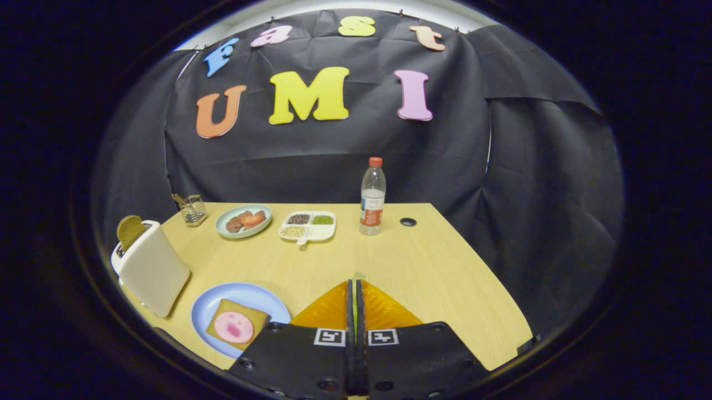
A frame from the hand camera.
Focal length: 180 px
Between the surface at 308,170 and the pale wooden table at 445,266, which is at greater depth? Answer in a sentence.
The surface at 308,170 is the more distant one.

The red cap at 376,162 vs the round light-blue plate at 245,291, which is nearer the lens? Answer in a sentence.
It looks like the round light-blue plate is nearer.

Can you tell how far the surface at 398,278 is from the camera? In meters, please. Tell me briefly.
About 0.343 meters.

